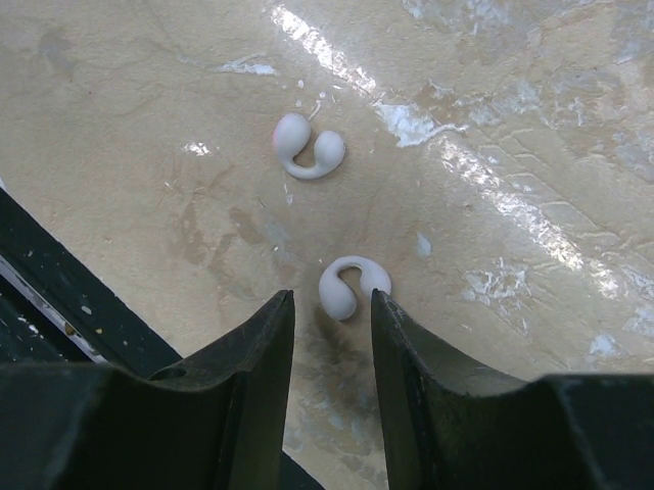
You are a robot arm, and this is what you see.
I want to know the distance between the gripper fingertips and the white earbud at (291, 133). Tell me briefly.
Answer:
My estimate: 2.5 inches.
